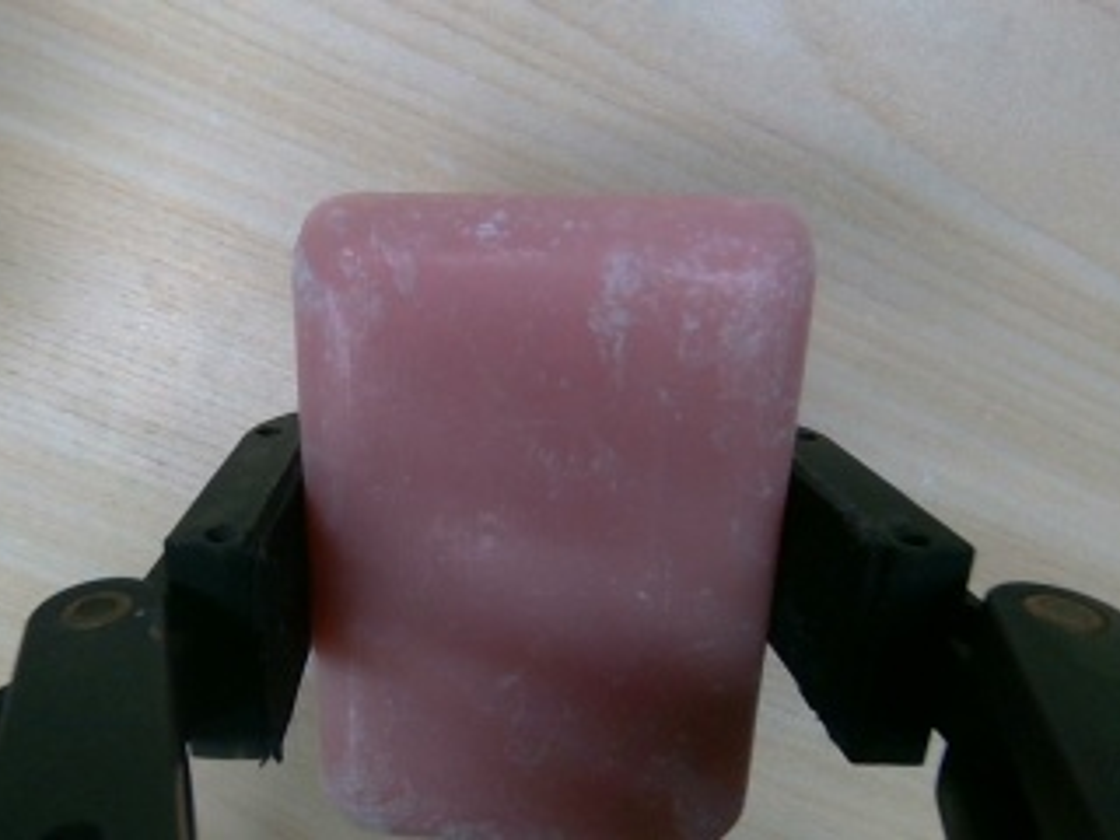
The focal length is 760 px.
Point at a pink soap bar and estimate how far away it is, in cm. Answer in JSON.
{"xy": [551, 341], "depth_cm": 7.0}
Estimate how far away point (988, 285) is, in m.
0.123
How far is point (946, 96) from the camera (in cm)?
11.5
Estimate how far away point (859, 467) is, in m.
0.085
